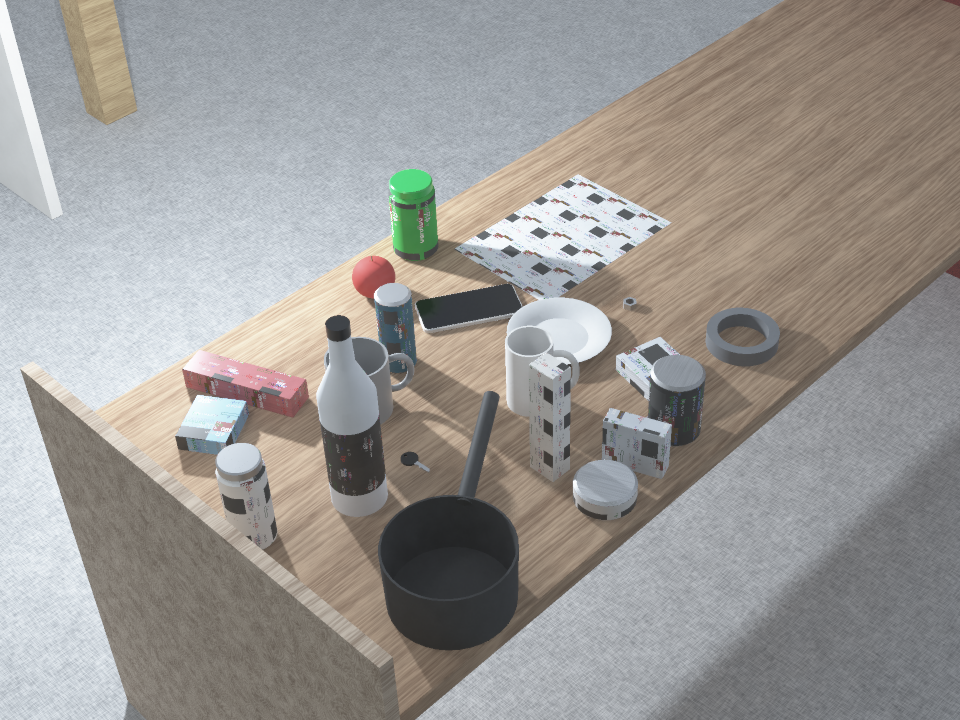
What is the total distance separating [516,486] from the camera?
1.935m

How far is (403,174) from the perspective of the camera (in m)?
2.271

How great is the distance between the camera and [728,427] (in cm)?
200.7

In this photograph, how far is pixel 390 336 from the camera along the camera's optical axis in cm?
206.6

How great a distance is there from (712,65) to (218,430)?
129.4cm

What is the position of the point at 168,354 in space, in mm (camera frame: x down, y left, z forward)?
(-12, 679, 3139)

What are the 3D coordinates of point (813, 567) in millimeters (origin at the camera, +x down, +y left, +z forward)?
(378, -608, 2624)

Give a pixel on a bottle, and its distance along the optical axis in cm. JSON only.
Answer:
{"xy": [350, 428], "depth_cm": 179.8}

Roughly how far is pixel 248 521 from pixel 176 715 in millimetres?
604

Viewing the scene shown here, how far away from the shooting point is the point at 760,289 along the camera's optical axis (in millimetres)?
2237

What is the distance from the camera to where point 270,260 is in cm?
338.5

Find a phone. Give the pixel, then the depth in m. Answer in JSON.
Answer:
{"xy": [467, 308], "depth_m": 2.213}

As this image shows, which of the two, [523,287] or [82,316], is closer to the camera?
[523,287]

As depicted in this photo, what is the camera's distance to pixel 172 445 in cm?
201.8

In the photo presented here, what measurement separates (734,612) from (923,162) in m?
0.852

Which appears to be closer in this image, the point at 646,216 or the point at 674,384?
the point at 674,384

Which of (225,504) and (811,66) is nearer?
(225,504)

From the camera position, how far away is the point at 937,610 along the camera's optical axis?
2540 millimetres

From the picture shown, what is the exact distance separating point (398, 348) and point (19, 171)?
5.997 feet
